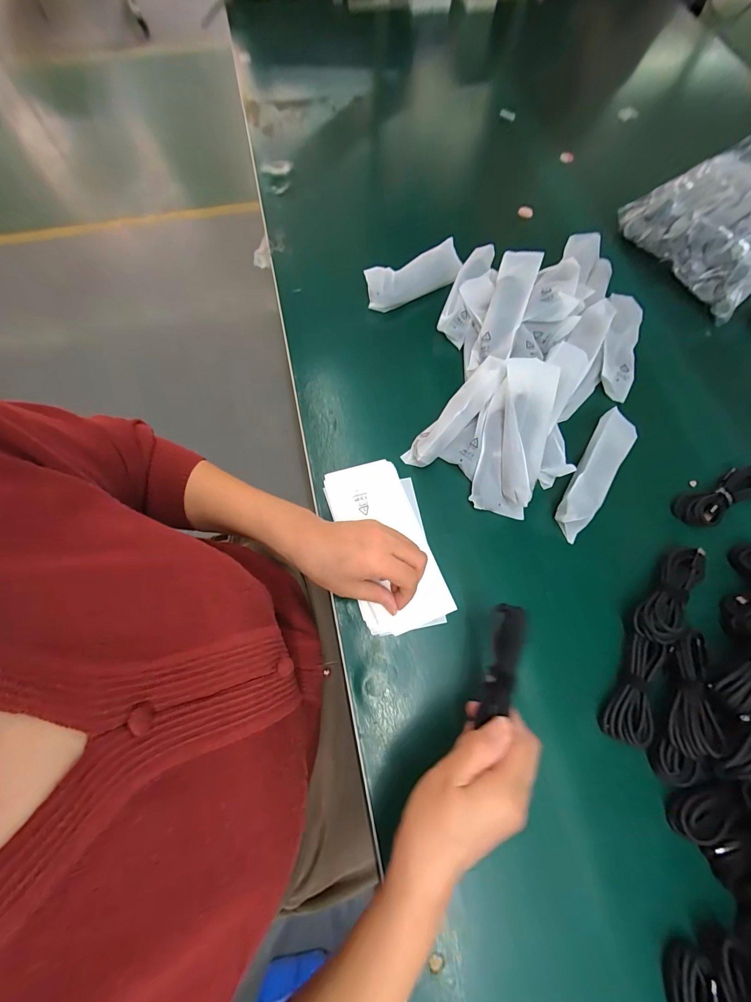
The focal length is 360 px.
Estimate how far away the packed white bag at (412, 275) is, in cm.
48.6
